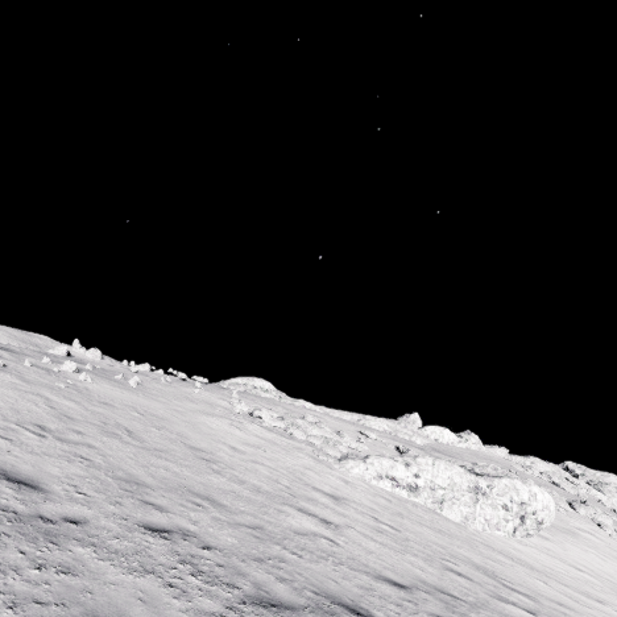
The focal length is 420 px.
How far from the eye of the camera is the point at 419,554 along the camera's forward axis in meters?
12.1

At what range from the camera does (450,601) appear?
364 inches

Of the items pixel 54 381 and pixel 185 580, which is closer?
pixel 185 580

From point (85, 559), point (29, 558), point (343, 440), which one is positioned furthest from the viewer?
point (343, 440)

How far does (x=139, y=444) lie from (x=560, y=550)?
21719mm

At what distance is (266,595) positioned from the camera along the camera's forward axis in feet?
19.7

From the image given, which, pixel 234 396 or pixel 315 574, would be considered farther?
pixel 234 396

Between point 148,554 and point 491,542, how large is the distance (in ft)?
54.5

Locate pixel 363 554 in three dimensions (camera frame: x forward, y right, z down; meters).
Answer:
(10.04, 1.28, 5.96)

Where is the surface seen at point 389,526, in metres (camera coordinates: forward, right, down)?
(13.66, 2.57, 7.16)

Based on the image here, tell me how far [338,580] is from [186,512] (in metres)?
3.14

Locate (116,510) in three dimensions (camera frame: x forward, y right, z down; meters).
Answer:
(6.70, -3.22, 3.42)

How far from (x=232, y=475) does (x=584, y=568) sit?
728 inches

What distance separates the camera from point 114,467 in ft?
29.2

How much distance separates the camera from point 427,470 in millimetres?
19830

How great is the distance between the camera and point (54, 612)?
148 inches

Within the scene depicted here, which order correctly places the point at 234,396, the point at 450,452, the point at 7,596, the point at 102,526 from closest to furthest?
1. the point at 7,596
2. the point at 102,526
3. the point at 234,396
4. the point at 450,452

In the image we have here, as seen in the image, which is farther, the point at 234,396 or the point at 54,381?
the point at 234,396

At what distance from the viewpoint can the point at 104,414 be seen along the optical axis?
512 inches

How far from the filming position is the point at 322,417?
3031cm

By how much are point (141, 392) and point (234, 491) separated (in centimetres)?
1002

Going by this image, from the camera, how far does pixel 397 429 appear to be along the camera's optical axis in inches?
1468

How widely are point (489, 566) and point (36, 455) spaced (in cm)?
1411
